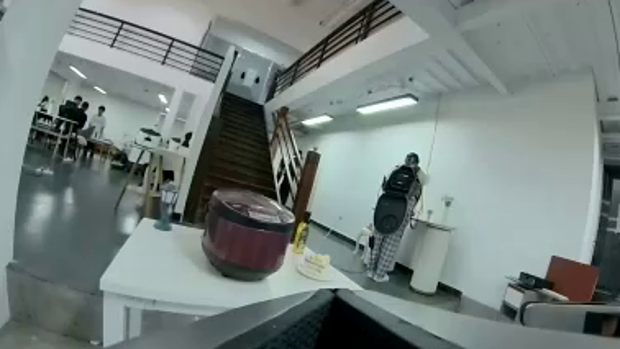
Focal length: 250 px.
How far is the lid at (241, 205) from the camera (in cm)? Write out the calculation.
Real span ≈ 24.5 cm
Opposite edges: (212, 196), (293, 222)
Apparent span = √((293 - 212)² + (222 - 196)²) = 85 px
Distance = focal length · real span / apparent span = 250 · 24.5 / 85 = 72.1 cm
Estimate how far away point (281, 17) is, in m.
7.11
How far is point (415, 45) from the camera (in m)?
2.17
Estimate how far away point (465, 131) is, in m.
2.93
